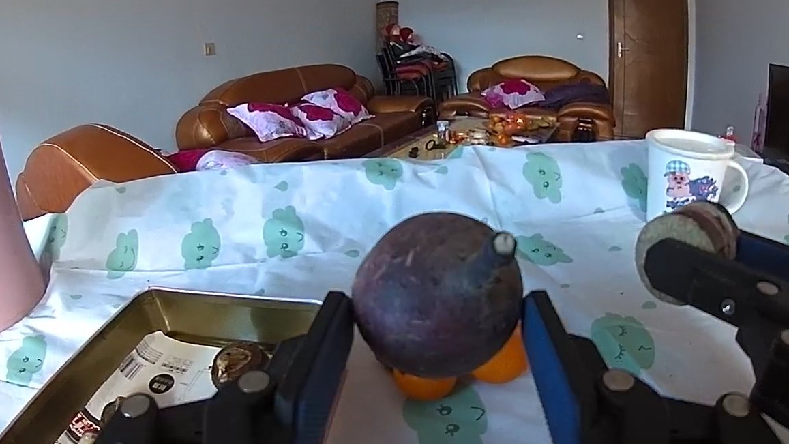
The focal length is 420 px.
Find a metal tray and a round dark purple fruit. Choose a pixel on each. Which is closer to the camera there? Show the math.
Metal tray: at (196, 318), depth ≈ 24.6 cm
Round dark purple fruit: at (439, 290), depth ≈ 10.0 cm
Depths: 10.0 < 24.6
Answer: round dark purple fruit
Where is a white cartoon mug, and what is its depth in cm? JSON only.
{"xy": [693, 167], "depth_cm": 34.6}
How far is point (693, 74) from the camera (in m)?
3.750
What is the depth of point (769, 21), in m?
2.144
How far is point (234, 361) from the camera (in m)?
0.208
